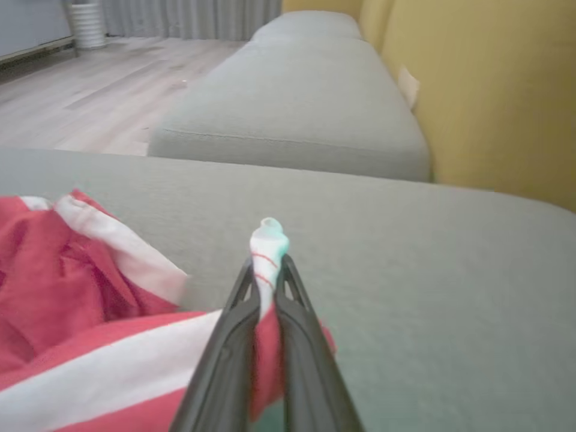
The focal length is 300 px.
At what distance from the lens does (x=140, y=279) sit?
6.25 inches

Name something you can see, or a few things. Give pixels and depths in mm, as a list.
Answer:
- garment (30, 312): 133 mm

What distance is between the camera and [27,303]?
0.134m

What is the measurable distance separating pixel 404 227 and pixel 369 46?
124.8 cm

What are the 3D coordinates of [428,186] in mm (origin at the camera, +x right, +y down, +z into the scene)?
(173, -36, 385)

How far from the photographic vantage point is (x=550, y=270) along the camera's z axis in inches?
10.67

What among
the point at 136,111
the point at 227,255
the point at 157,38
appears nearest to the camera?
the point at 227,255

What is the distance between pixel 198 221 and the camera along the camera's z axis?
27.2cm

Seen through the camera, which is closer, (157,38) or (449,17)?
(449,17)

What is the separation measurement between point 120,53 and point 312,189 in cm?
309.5

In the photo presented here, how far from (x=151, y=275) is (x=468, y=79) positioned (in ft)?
1.945

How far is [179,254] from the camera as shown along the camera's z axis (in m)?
0.236

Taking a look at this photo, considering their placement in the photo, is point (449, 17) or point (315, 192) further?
point (449, 17)

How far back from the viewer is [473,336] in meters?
0.204

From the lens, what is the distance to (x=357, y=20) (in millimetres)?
2292

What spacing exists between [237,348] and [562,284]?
31.2 centimetres

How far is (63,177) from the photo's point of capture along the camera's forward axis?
12.94 inches

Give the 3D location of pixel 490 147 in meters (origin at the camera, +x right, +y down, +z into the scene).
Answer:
(0.305, -0.103, 0.474)
